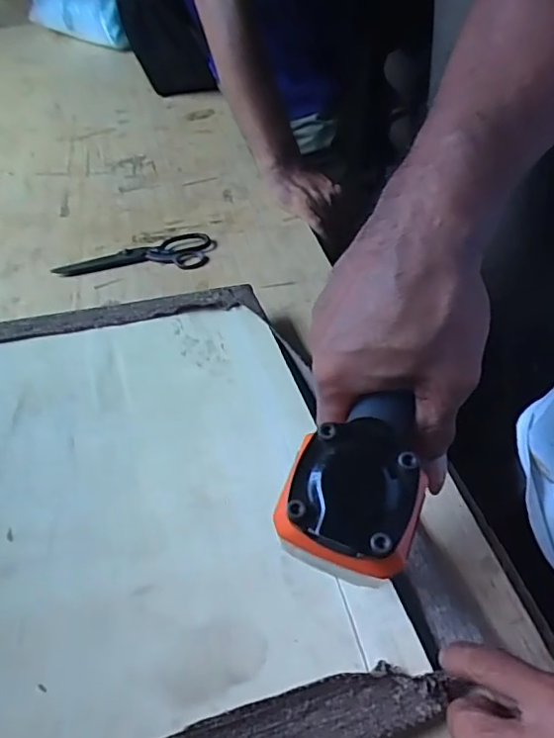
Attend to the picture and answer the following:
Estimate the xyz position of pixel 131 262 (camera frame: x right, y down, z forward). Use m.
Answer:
(-0.176, -0.128, 0.677)

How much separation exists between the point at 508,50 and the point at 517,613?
0.329 meters

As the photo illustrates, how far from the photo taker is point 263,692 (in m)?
0.316

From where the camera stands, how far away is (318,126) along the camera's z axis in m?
0.994

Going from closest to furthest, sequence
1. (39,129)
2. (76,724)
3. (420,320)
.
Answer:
1. (420,320)
2. (76,724)
3. (39,129)

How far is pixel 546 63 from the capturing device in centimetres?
23.4

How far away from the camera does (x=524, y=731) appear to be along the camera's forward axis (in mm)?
268

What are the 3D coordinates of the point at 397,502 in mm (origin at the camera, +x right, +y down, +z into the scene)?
(50, 56, 235)

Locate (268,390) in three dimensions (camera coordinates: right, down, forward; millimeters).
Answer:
(-7, 18, 476)

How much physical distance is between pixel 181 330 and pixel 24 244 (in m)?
0.340

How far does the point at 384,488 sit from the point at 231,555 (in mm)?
172

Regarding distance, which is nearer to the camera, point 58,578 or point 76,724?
point 76,724

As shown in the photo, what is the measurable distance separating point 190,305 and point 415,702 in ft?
1.222

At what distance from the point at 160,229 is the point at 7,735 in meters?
0.576

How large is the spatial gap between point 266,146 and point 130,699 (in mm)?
629

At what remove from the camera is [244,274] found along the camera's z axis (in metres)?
0.651

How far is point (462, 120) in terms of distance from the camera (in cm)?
24.1

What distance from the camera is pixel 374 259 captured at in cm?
26.0

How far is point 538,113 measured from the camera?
0.243 meters

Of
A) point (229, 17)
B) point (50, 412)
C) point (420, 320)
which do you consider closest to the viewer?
point (420, 320)

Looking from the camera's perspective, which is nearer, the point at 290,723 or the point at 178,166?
the point at 290,723

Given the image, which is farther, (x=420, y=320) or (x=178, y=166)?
(x=178, y=166)

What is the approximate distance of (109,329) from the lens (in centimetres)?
51.3
